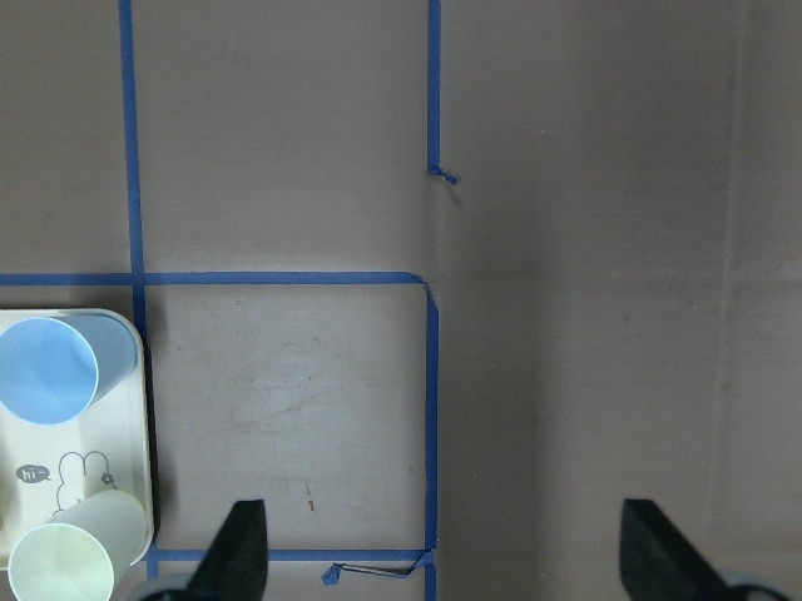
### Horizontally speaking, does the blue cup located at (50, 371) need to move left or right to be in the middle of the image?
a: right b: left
a

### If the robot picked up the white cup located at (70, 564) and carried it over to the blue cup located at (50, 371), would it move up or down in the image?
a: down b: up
b

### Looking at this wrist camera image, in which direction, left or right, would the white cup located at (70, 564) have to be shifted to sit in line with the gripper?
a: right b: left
a

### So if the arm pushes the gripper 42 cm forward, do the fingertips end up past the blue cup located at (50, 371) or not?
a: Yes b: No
a

